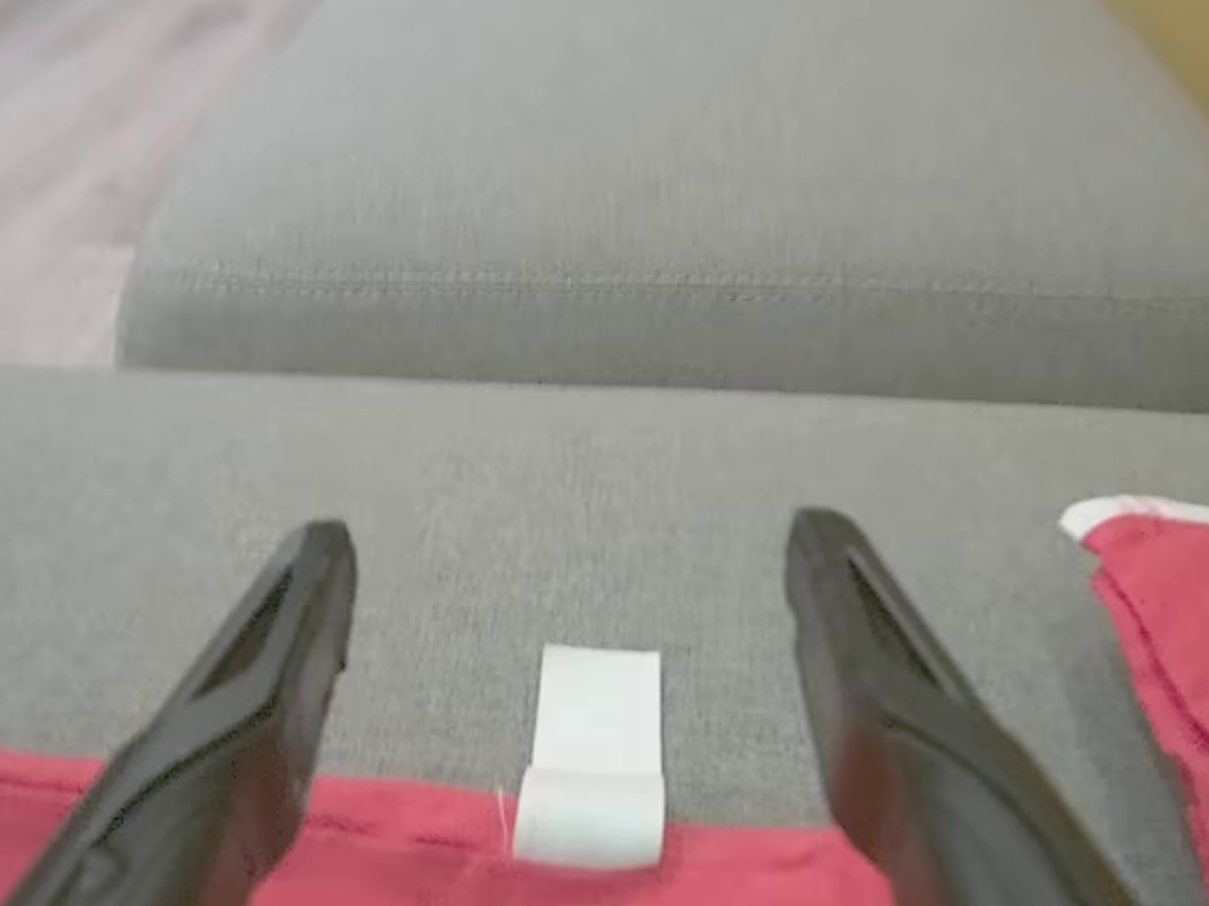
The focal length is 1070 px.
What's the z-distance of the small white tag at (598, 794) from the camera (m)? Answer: 0.190 metres
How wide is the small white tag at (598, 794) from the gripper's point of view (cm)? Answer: 2.4 centimetres
